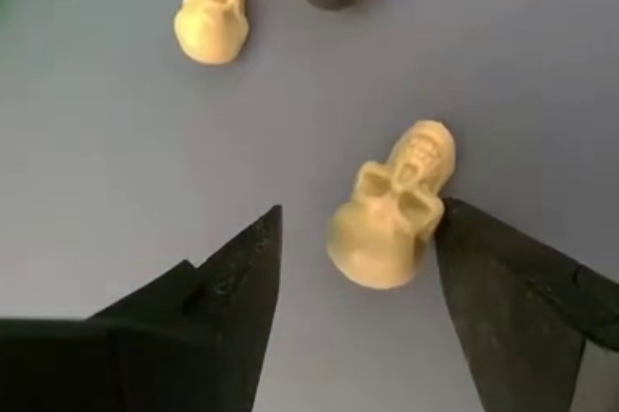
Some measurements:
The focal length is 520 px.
So how long's the cream skull at pixel column 392, row 214? Roughly is fine.
33mm
I'd like the distance from the camera to the cream skull at pixel column 392, row 214. Roughly is fine.
91mm
Not the length, the width: how wide is the cream skull at pixel column 392, row 214? Roughly is fine.
16mm
